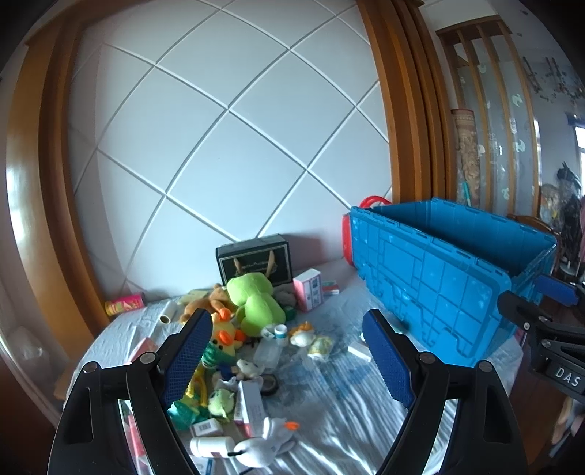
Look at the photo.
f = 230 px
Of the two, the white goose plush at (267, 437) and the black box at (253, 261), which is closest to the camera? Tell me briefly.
Looks like the white goose plush.
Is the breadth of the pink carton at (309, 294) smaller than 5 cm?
no
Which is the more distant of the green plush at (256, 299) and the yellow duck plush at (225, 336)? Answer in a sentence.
The green plush, it's more distant.
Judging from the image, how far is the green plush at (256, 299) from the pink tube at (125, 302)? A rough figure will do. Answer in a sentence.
My estimate is 64 cm.
